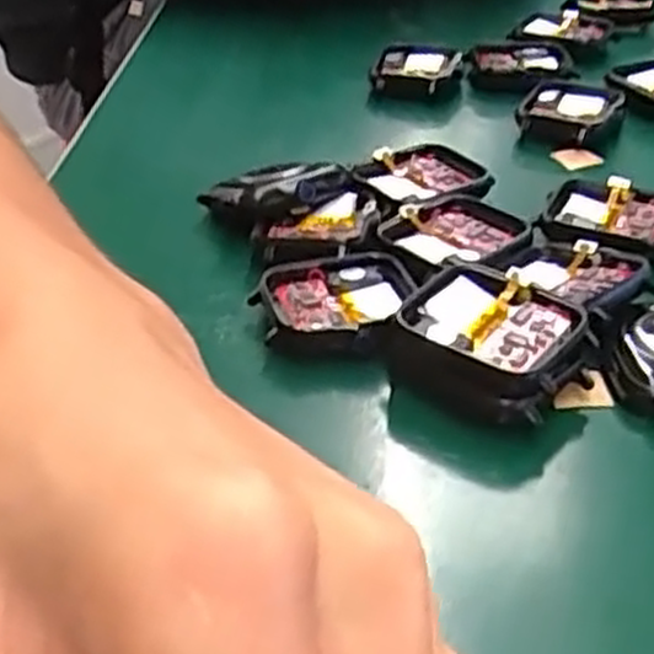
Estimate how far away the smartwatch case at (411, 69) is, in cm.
44.2
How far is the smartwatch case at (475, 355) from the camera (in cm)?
25.3
